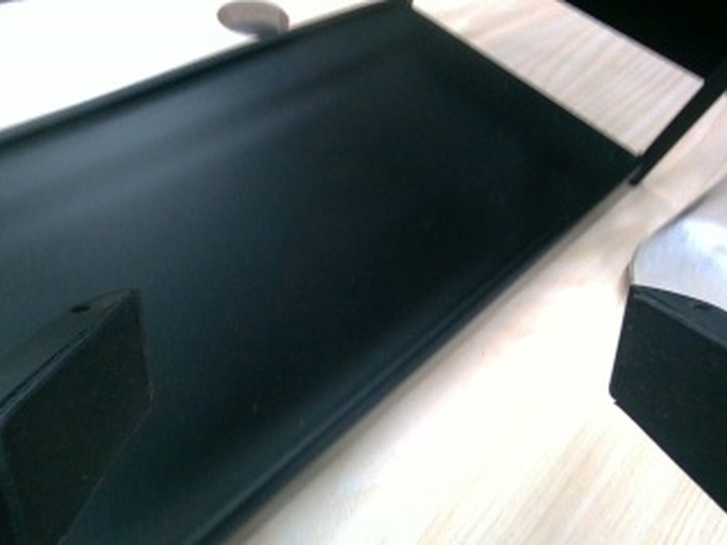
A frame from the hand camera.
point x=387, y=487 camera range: 175 millimeters
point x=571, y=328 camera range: 232 millimeters
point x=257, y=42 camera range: 298 millimeters
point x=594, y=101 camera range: 342 millimeters
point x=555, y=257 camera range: 256 millimeters
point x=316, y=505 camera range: 166 millimeters
